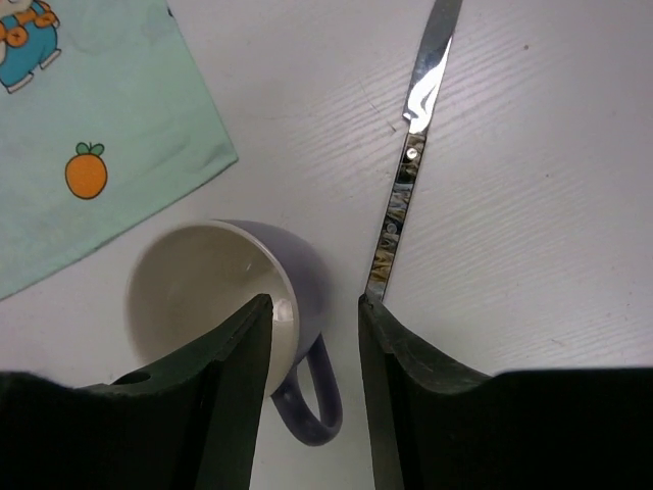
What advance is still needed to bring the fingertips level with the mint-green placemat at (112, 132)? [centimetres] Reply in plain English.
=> Only counting the approach direction, the mint-green placemat is forward of the fingertip plane by 16.7 cm.
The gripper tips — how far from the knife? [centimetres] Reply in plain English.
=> The gap from the gripper tips to the knife is around 19.1 cm.
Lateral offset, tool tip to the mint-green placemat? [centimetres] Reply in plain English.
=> The arm's lateral step to align the jaws with the mint-green placemat is 14.8 cm left.
